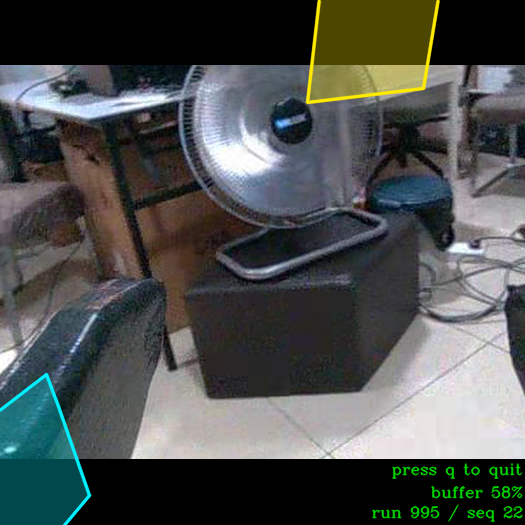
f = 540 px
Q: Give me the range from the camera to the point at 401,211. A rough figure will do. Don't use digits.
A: One thousand three hundred thirty-four millimetres
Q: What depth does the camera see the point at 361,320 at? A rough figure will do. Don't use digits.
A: One thousand eighty-four millimetres
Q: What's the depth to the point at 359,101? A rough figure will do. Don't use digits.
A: One thousand one hundred sixteen millimetres
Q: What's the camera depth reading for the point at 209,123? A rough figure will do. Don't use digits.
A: One thousand forty-one millimetres
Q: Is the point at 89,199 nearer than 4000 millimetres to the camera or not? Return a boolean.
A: True
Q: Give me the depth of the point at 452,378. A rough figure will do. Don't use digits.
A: One thousand one hundred forty-nine millimetres
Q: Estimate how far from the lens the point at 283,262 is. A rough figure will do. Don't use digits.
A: One thousand ninety-one millimetres
